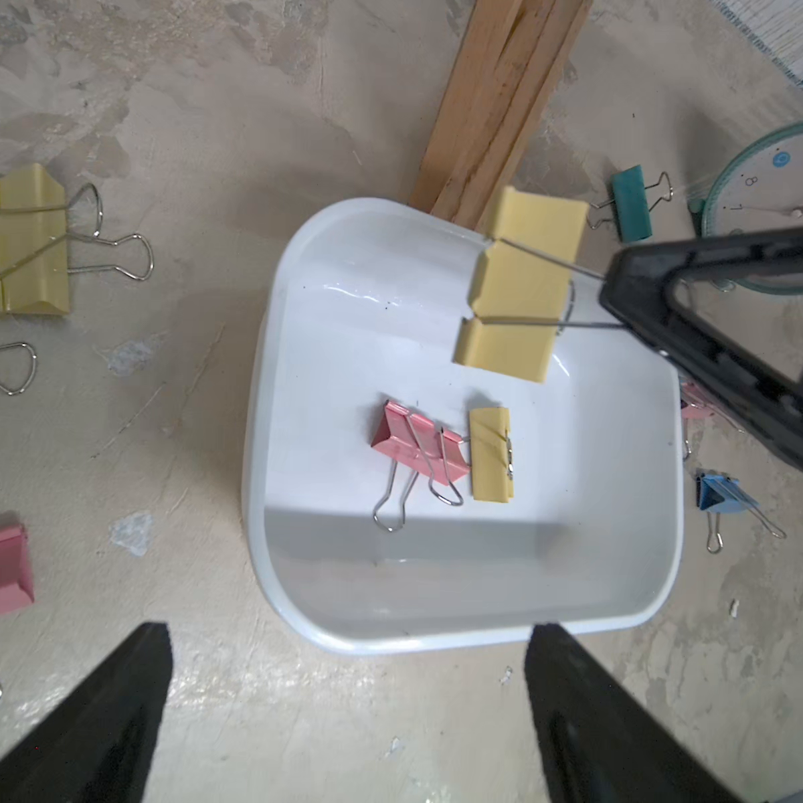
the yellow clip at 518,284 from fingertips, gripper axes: Right by 1.9 inches / up by 2.1 inches / forward by 2.8 inches.
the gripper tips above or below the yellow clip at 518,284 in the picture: Below.
